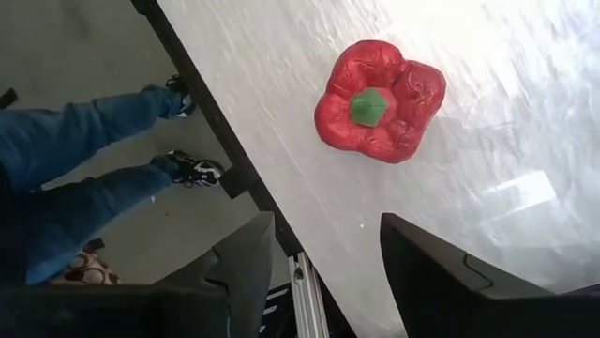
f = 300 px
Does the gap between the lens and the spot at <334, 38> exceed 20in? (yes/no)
No.

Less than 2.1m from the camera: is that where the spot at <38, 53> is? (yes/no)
Yes.

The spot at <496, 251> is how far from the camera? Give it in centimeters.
23.1cm, roughly.

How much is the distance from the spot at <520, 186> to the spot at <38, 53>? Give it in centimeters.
The distance is about 198.7cm.

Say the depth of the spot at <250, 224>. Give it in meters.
Looks like 0.092m.

